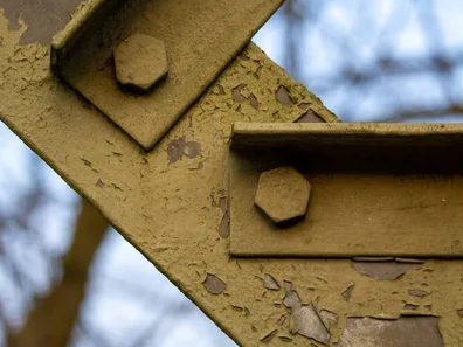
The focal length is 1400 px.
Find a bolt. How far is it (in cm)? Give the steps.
Location: (283, 195)
Edges: (275, 169), (291, 224)
Size in the image = √((291 - 275)² + (224 - 169)²) = 57 px
Actual size ≈ 2.5 cm
Distance = focal length · actual size / size in the image = 1400 · 2.5 / 57 = 61.4 cm
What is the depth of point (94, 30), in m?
0.635
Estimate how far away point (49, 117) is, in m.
0.633
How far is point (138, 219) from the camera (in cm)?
62.0
